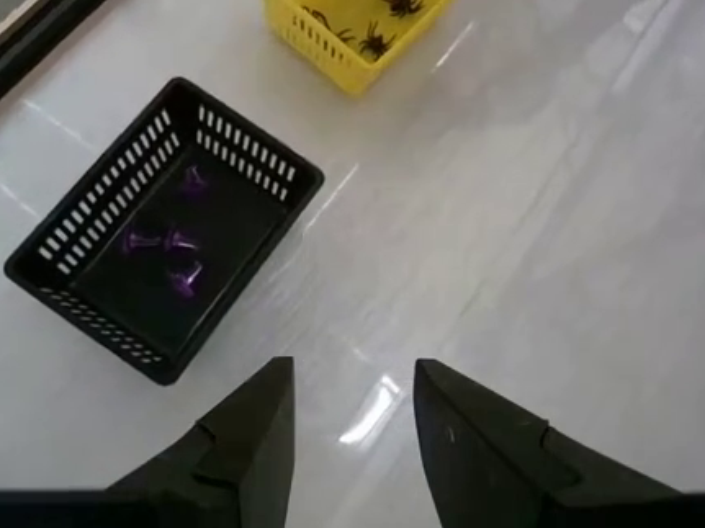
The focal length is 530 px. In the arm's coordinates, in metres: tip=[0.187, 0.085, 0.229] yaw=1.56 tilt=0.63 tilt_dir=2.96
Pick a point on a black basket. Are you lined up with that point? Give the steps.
Black basket: at (92, 236)
Where the gripper would land if it went straight down: (281, 421)
Gap right in the picture ≈ -0.119 m
Gap up in the picture ≈ 0.112 m
Picture right, in the arm's axes = (cos(yaw), sin(yaw)) = (cos(1.56), sin(1.56)) = (0.011, 1.000)
Picture up, in the arm's axes = (-sin(yaw), cos(yaw)) = (-1.000, 0.011)
Move = gap right × picture right + gap up × picture up = -0.119 × (0.011, 1.000) + 0.112 × (-1.000, 0.011) = (-0.113, -0.118) m
New position = tip + move = (0.187, 0.085) + (-0.113, -0.118) = (0.074, -0.033) m
Distance to move = √((-0.113)² + (-0.118)²) = 0.163 m
Lined up (within 0.02 m)? 0.163 ≥ 0.02, so no
